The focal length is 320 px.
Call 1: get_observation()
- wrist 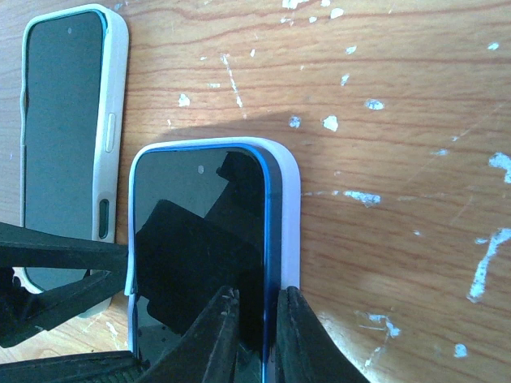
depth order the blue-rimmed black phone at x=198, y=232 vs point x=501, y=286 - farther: blue-rimmed black phone at x=198, y=232
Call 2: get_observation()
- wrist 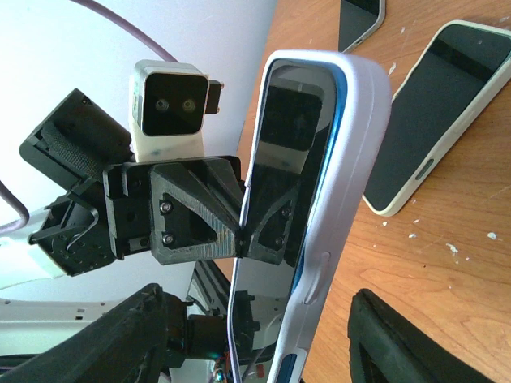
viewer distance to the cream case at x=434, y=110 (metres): 0.236
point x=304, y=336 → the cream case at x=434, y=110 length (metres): 0.204
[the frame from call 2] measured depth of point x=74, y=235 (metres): 0.288
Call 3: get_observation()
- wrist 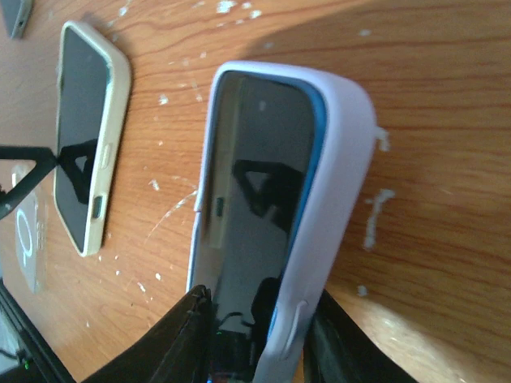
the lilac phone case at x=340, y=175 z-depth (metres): 0.074
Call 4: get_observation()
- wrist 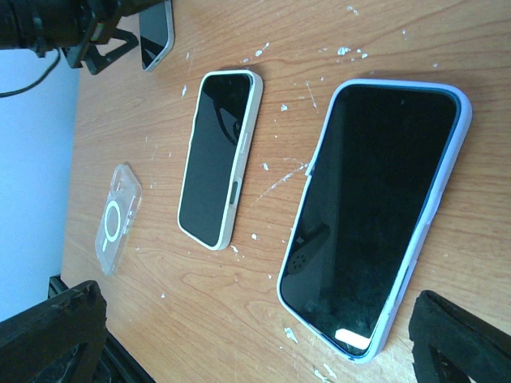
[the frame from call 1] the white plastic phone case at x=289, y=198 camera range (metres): 0.095
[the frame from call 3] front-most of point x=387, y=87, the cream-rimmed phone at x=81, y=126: point x=387, y=87
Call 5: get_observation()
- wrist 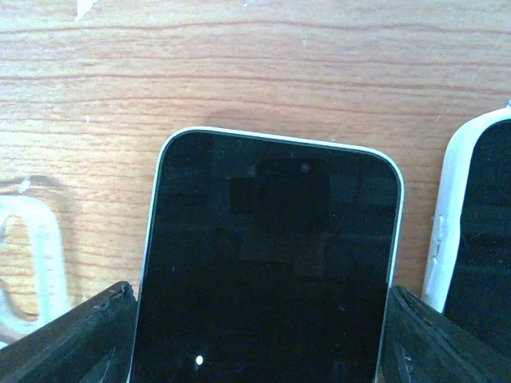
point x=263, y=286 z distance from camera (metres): 0.092
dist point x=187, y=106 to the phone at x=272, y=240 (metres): 0.054
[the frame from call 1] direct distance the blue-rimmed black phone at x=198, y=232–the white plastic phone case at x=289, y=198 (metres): 0.033
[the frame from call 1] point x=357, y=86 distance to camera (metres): 0.094
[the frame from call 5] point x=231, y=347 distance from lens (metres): 0.093
